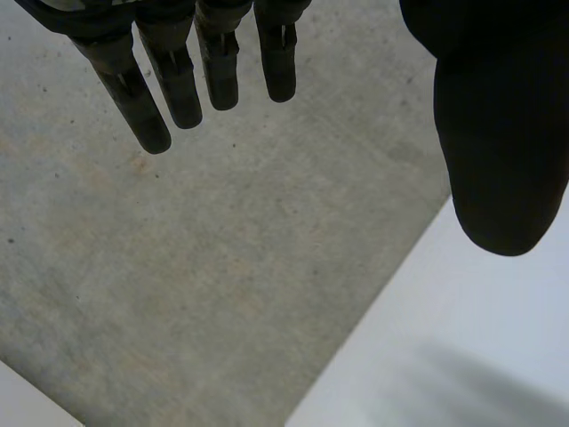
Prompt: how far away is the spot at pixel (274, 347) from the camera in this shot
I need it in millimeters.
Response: Approx. 514mm.

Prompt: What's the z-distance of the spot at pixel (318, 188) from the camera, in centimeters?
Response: Approx. 54cm.

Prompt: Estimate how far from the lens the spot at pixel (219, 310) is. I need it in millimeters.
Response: Approx. 510mm.

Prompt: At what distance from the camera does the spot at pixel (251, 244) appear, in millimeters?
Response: Approx. 524mm.

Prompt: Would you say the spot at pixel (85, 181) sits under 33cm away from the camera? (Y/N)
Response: N.

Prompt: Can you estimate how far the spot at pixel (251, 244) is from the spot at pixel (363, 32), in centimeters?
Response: Approx. 39cm.

